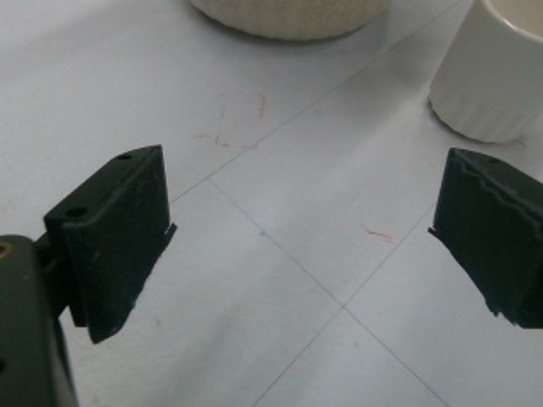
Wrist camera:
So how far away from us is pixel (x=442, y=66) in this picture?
8.2 in
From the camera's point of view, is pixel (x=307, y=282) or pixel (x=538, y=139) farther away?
pixel (x=538, y=139)
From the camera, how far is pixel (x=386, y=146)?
8.3 in
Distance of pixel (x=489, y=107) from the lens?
7.5 in
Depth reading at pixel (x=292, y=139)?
8.1 in
